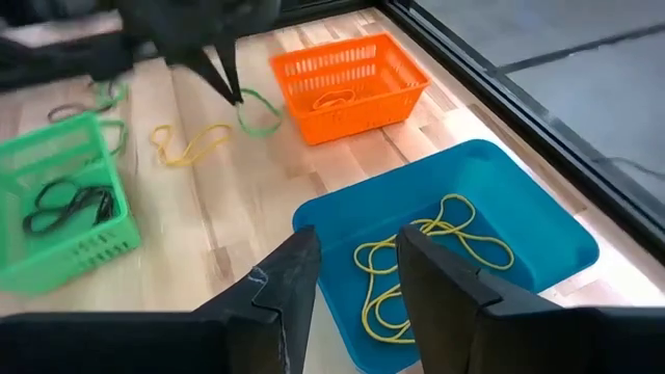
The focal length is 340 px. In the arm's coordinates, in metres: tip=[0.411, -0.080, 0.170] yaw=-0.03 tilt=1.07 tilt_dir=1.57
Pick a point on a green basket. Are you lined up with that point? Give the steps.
Green basket: at (62, 208)
Where the gripper would land, going straight down: (357, 362)
Gap right in the picture ≈ -0.282 m
Gap up in the picture ≈ 0.137 m
Picture right, in the arm's axes = (cos(yaw), sin(yaw)) = (cos(-0.03), sin(-0.03)) = (1.000, -0.030)
Picture up, in the arm's axes = (-sin(yaw), cos(yaw)) = (0.030, 1.000)
Move = gap right × picture right + gap up × picture up = -0.282 × (1.000, -0.030) + 0.137 × (0.030, 1.000) = (-0.278, 0.145) m
Goal = tip + move = (0.411, -0.080) + (-0.278, 0.145) = (0.133, 0.065) m
Distance to move = √((-0.278)² + 0.145²) = 0.314 m
Lined up (within 0.02 m)? 0.314 ≥ 0.02, so no
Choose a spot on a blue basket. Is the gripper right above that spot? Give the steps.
Blue basket: at (457, 229)
Where the gripper would land, going straight down: (357, 362)
Gap right in the picture ≈ 0.095 m
Gap up in the picture ≈ 0.108 m
Picture right, in the arm's axes = (cos(yaw), sin(yaw)) = (cos(-0.03), sin(-0.03)) = (1.000, -0.030)
Picture up, in the arm's axes = (-sin(yaw), cos(yaw)) = (0.030, 1.000)
Move = gap right × picture right + gap up × picture up = 0.095 × (1.000, -0.030) + 0.108 × (0.030, 1.000) = (0.098, 0.105) m
Goal = tip + move = (0.411, -0.080) + (0.098, 0.105) = (0.509, 0.025) m
Distance to move = √(0.098² + 0.105²) = 0.144 m
Lined up (within 0.02 m)? 0.144 ≥ 0.02, so no
